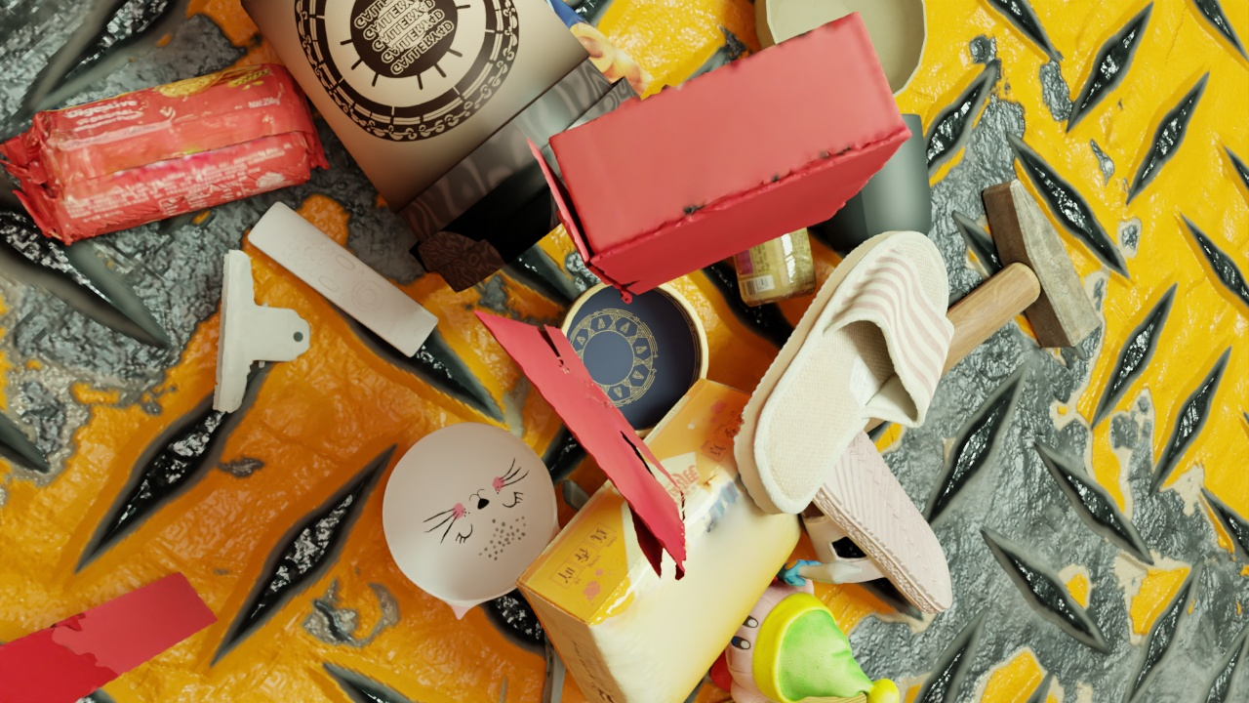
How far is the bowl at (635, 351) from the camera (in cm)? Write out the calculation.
Opposite edges: (593, 285), (683, 395)
Real span across the view ≈ 10.2 cm
Span in the image = √((683 − 593)² + (395 − 285)²) = 142 px
Focal length ≈ 900 px
Distance from the camera = focal length × real span / span in the image = 900 × 10.2 / 142 = 64.6 cm
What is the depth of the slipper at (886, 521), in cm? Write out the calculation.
Opposite edges: (861, 430), (943, 611)
Real span across the view ≈ 15.6 cm
Span in the image = √((943 − 861)² + (611 − 430)²) = 199 px
Distance from the camera = focal length × real span / span in the image = 900 × 15.6 / 199 = 70.6 cm
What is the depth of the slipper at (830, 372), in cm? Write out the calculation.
Opposite edges: (934, 244), (763, 510)
Real span across the view ≈ 21.6 cm
Span in the image = √((934 − 763)² + (510 − 244)²) = 316 px
Distance from the camera = focal length × real span / span in the image = 900 × 21.6 / 316 = 61.5 cm
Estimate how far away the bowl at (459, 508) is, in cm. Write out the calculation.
Opposite edges: (521, 440), (410, 581)
Real span across the view ≈ 12.0 cm
Span in the image = √((521 − 410)² + (581 − 440)²) = 179 px
Distance from the camera = focal length × real span / span in the image = 900 × 12.0 / 179 = 60.3 cm
